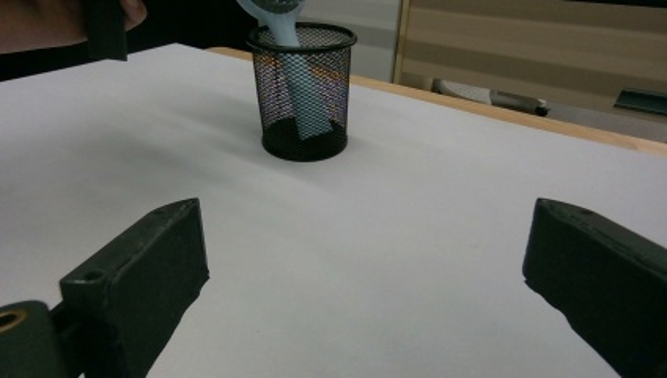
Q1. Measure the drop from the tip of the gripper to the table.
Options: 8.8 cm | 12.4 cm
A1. 8.8 cm

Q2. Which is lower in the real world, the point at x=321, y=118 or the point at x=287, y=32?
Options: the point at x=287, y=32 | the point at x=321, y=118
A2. the point at x=321, y=118

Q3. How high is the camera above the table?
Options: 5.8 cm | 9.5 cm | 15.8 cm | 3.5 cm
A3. 15.8 cm

